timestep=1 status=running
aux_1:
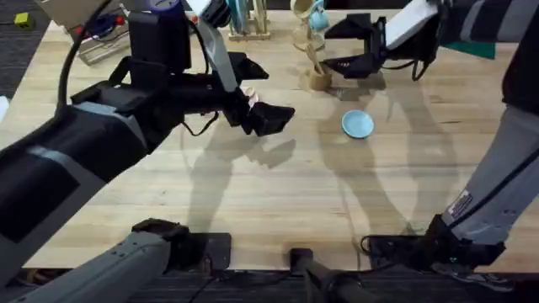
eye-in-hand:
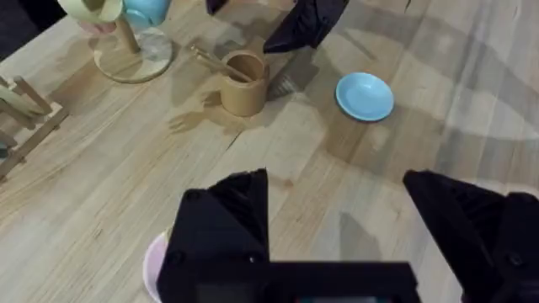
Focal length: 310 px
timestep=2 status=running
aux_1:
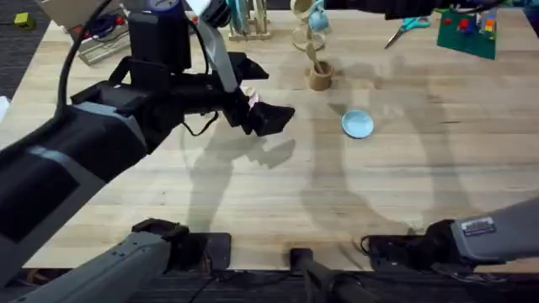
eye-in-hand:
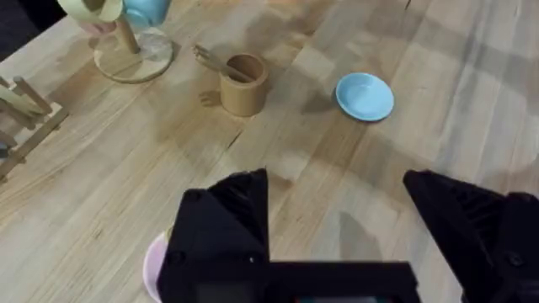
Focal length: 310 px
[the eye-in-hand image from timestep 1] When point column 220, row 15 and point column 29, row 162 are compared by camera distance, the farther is point column 220, row 15.
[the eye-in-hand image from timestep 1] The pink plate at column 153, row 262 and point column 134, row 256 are 2.5 cm apart.
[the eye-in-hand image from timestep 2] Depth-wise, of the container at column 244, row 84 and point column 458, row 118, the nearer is the container at column 244, row 84.
